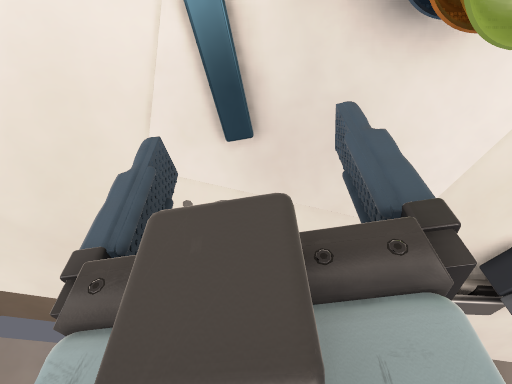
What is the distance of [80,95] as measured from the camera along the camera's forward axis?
0.227 meters

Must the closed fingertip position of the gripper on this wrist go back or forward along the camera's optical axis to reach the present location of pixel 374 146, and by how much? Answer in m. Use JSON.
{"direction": "back", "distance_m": 0.046}

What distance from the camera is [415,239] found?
0.067 m

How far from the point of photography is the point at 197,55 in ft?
0.675

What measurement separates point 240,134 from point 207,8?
0.095 meters

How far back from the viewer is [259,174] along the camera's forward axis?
0.939ft

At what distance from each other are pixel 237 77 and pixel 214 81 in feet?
0.058

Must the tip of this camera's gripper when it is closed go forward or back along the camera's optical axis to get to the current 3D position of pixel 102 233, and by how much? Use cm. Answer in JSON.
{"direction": "back", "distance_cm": 5.4}

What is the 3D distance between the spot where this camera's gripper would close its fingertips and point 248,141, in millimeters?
105

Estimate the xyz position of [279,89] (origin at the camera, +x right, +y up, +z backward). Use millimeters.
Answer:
(19, 84, -225)

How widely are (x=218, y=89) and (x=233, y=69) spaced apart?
19 mm

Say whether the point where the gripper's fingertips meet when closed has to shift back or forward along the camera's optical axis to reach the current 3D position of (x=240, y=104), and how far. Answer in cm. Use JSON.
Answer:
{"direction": "forward", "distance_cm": 6.7}

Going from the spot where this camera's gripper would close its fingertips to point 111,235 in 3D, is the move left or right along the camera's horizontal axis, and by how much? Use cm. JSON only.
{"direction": "left", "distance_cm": 5.0}

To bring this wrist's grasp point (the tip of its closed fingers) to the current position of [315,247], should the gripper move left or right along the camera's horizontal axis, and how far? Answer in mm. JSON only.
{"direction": "right", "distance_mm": 19}

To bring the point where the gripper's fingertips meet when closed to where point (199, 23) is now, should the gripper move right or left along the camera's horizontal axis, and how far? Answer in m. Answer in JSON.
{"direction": "left", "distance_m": 0.034}

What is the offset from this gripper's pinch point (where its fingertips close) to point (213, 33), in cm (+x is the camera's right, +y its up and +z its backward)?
(-2.5, 7.9, -3.2)

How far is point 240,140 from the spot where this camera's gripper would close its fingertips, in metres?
0.104

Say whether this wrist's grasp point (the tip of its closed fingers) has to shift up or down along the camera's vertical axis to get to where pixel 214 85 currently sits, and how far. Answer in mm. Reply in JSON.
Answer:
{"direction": "up", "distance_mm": 53}

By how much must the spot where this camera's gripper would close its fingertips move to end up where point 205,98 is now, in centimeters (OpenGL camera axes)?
(-3.9, 4.9, -7.3)

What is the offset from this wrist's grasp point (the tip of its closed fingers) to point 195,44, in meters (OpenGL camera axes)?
(-0.041, 0.079, -0.045)
